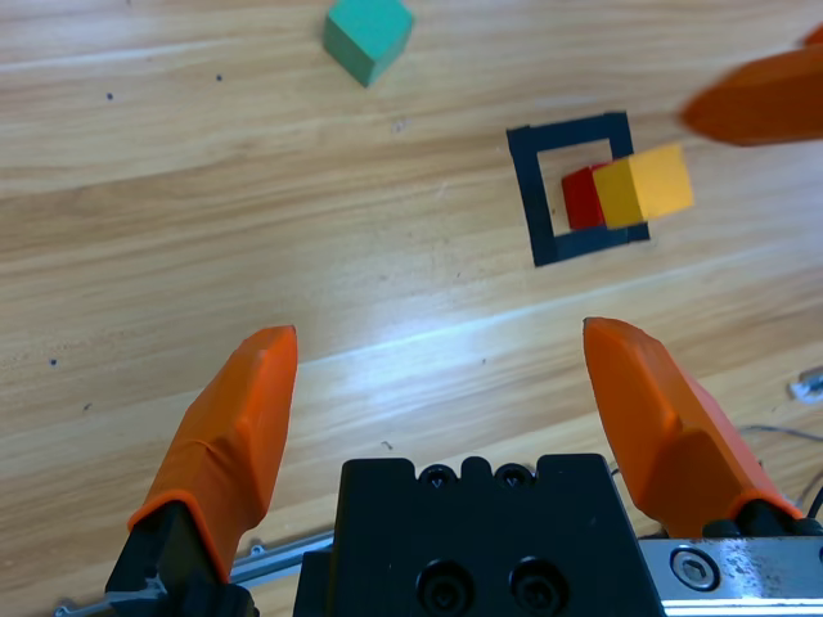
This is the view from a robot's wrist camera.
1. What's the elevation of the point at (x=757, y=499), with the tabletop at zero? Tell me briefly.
The point at (x=757, y=499) is 28.0 centimeters above the tabletop.
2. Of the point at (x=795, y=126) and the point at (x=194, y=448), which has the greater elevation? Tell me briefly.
The one that's higher is the point at (x=194, y=448).
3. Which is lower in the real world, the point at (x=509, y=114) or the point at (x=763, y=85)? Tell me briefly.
The one that's lower is the point at (x=509, y=114).
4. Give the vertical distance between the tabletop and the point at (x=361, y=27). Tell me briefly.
The point at (x=361, y=27) is 4.1 centimeters above the tabletop.
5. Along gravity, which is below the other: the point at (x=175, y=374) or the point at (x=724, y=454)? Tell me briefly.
Of the point at (x=175, y=374) and the point at (x=724, y=454), the point at (x=175, y=374) is lower.
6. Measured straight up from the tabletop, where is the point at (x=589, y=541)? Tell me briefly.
Relative to the tabletop, the height of the point at (x=589, y=541) is 28.8 centimeters.
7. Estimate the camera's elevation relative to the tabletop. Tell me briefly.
The lens's height over the tabletop is 34.7 centimeters.
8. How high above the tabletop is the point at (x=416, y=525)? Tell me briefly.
Measured up from the tabletop, the point at (x=416, y=525) is at 28.0 centimeters.
